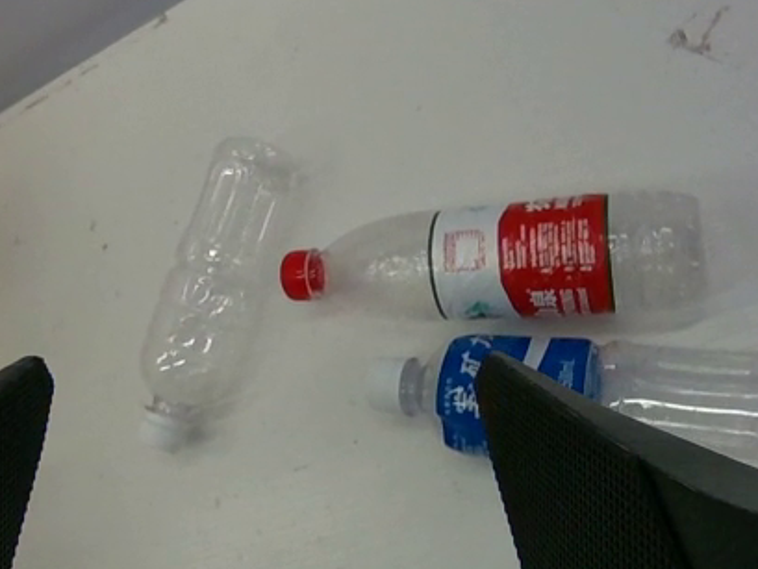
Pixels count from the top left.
An arm moving in from the image's right side grabs the first object it reaches horizontally. Which is it, the red cap at (303, 271) or the red-label? Format: JSON Answer: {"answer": "the red-label"}
If a perception system reported the red-label's side relative to the gripper in the camera view with left and right swapped by a bug, which side would it report, right or left? Format: JSON Answer: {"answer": "left"}
If the bottle at (623, 252) and the red cap at (303, 271) traded places, would the bottle at (623, 252) then be on the left or right of the red cap at (303, 271) in the photo? Format: JSON Answer: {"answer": "left"}
Does the bottle at (623, 252) fall inside the left half of the frame? Format: JSON Answer: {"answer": "no"}
